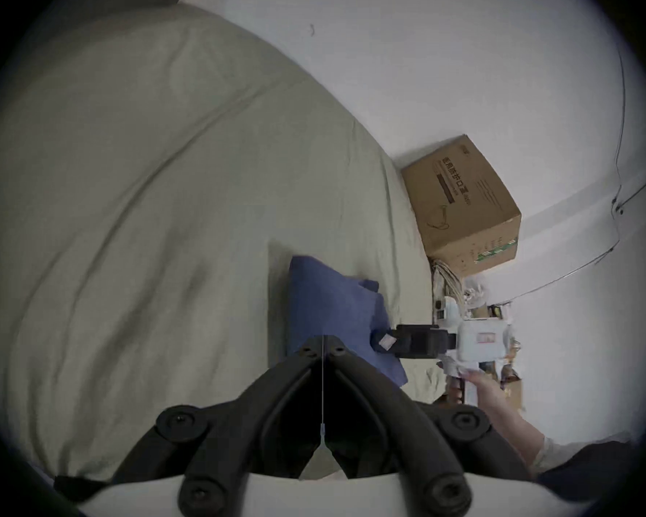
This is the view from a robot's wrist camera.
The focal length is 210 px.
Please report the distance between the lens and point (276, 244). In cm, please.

Roughly 23.4 cm from the viewpoint.

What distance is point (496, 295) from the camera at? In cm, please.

About 209.8 cm from the camera.

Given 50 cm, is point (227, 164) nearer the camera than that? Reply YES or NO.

YES.

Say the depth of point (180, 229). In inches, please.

The camera is 6.0 in from point (180, 229).

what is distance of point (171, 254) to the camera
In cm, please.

Roughly 14.0 cm from the viewpoint.

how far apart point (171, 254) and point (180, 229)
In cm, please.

Around 2.5 cm.

